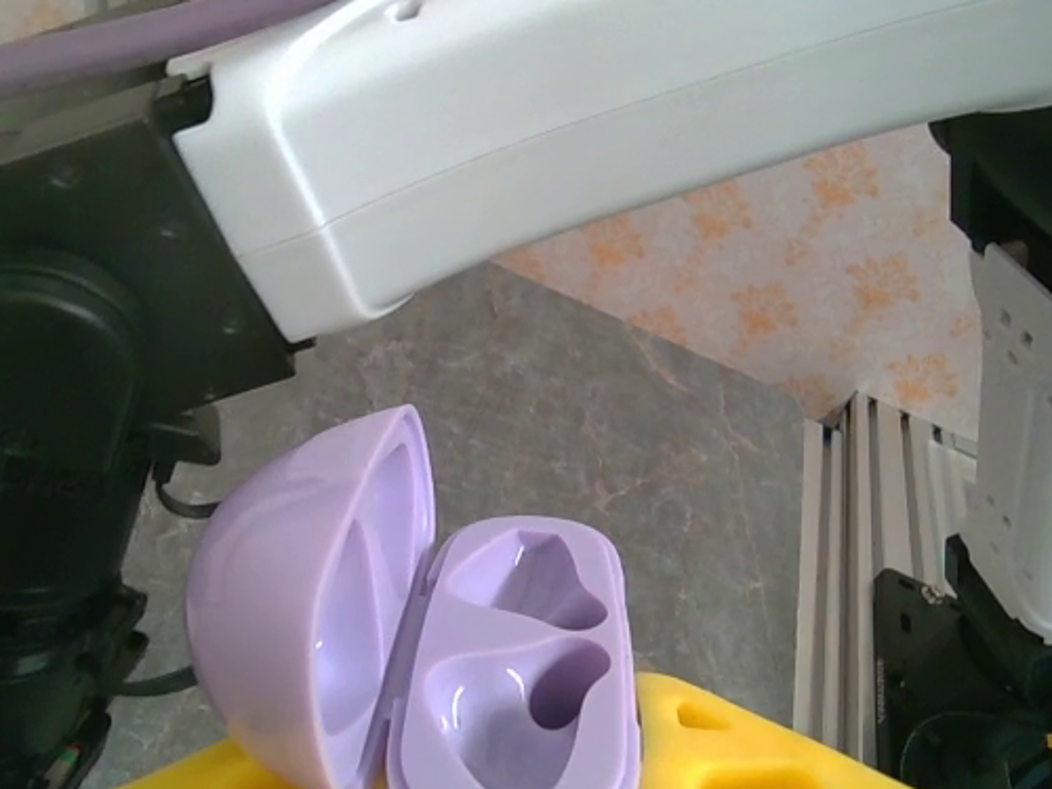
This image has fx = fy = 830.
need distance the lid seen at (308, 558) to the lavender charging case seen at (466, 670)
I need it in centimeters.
2.0 cm
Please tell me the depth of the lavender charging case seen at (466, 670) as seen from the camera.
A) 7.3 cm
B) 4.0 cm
A
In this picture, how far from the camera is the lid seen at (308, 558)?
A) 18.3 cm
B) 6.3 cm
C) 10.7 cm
B
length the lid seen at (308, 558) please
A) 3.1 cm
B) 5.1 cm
A
